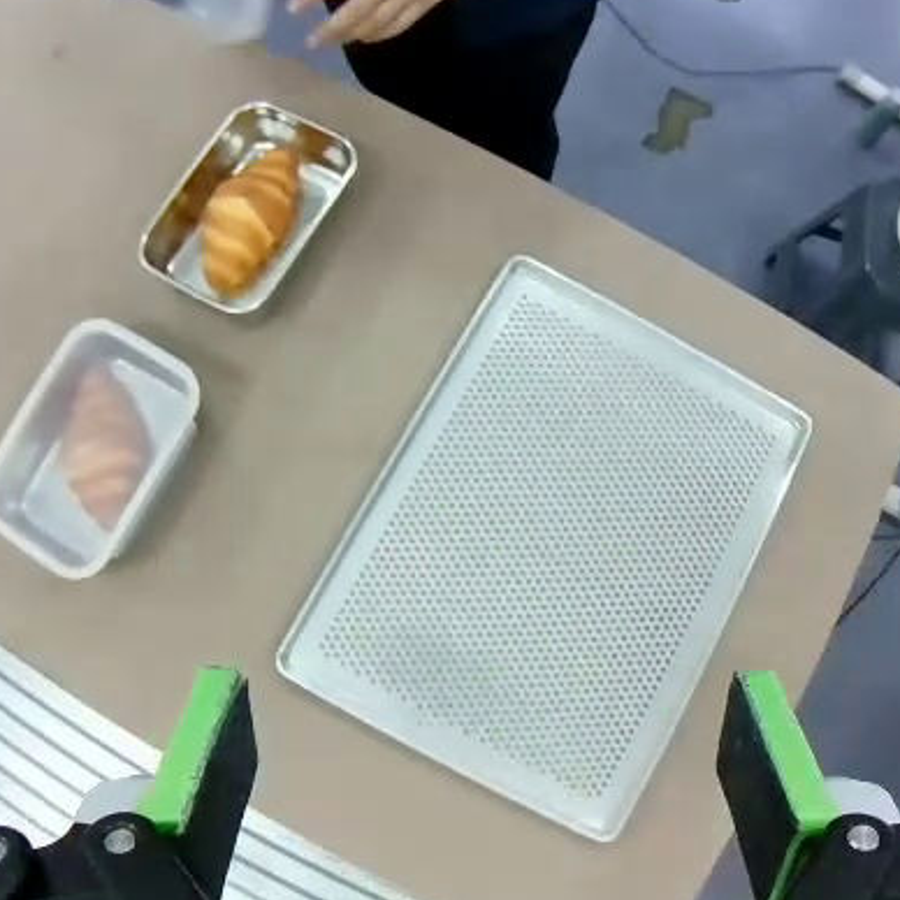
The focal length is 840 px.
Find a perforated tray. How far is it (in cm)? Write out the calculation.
Position in the image: (518, 608)
Edges: (439, 760), (668, 335)
Span in the image = √((668 − 439)² + (760 − 335)²) = 483 px
Actual span ≈ 40.6 cm
Depth = focal length × actual span ÷ span in the image = 840 × 40.6 ÷ 483 = 70.6 cm
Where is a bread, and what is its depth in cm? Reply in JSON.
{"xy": [249, 214], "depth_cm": 67.0}
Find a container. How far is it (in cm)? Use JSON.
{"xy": [28, 499], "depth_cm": 63.9}
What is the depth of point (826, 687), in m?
1.568
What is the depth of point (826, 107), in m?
1.879
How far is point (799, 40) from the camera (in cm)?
192.3
